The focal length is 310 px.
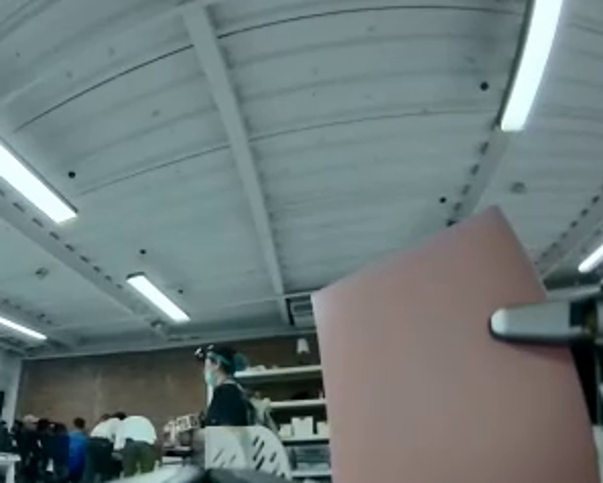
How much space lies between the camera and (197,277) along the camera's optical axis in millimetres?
3383

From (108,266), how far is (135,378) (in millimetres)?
2032

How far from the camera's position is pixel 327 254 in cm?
349.9

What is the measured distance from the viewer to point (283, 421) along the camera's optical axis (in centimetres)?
351.1

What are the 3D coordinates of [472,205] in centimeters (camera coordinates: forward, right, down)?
(292.4, 157.2, -36.6)

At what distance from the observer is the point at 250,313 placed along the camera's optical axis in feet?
14.130

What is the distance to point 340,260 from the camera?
3.625m

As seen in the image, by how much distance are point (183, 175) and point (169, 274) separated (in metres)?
1.489

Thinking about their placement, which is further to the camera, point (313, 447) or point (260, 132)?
point (313, 447)

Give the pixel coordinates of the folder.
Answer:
[445, 378]

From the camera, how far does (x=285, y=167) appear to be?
95.09 inches

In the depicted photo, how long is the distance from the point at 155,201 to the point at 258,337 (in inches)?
107.45

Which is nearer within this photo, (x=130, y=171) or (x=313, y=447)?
(x=130, y=171)

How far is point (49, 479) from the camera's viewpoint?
214.9cm

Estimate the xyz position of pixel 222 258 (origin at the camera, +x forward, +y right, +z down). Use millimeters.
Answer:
(3196, -821, 167)

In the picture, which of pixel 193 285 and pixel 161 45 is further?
pixel 193 285

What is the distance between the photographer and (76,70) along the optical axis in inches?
55.13

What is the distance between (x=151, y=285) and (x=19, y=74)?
2074 millimetres
